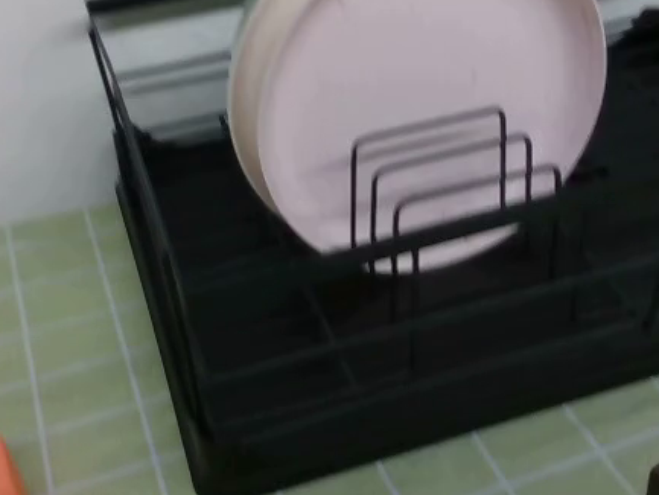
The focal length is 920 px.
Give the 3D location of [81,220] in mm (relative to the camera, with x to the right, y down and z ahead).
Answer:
(-165, -18, 622)

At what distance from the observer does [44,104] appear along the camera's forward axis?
594 millimetres

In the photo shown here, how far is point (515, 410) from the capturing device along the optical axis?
0.43 m

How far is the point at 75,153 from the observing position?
61.8 centimetres

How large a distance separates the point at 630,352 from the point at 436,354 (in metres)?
0.09

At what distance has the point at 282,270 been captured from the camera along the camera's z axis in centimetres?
34.0

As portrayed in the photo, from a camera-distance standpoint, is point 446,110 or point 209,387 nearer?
point 209,387

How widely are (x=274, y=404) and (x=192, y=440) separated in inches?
1.63

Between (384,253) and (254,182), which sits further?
(254,182)

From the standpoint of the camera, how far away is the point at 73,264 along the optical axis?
1.907 feet

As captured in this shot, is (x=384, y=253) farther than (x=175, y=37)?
No

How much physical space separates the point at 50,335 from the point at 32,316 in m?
0.02

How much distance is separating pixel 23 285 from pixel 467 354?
28.3 cm

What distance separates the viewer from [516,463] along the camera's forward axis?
41.5cm

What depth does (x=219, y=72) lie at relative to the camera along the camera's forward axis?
63.3cm

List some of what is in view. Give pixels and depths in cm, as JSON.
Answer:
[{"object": "rack", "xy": [267, 408], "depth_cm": 42.8}]

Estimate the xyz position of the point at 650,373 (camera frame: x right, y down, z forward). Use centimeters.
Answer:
(15.8, 6.2, 44.7)

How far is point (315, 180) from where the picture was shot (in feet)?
1.61
